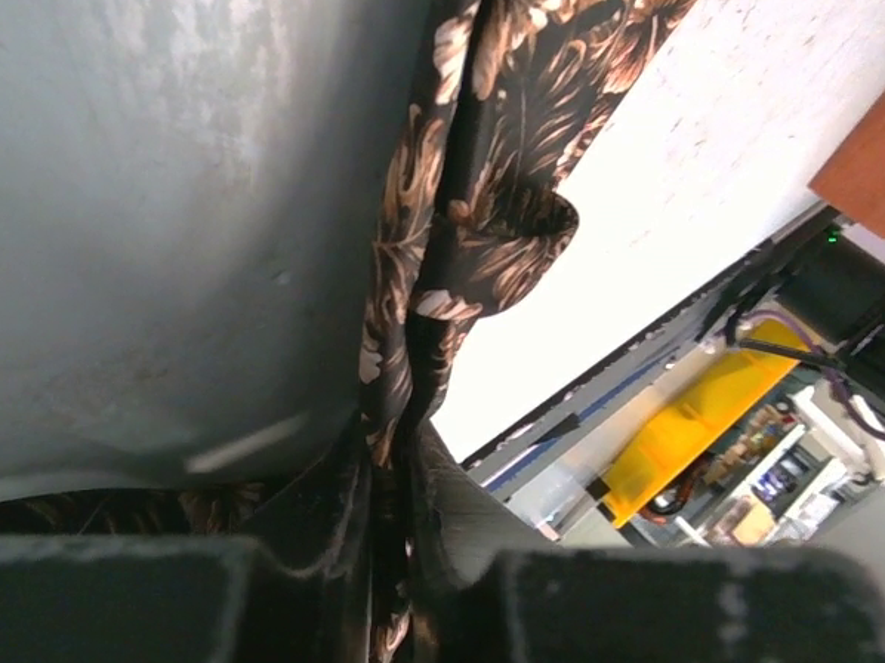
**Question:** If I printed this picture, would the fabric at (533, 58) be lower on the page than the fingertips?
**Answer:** no

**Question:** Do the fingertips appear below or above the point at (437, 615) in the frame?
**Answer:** above

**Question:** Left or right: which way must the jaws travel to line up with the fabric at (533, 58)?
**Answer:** right

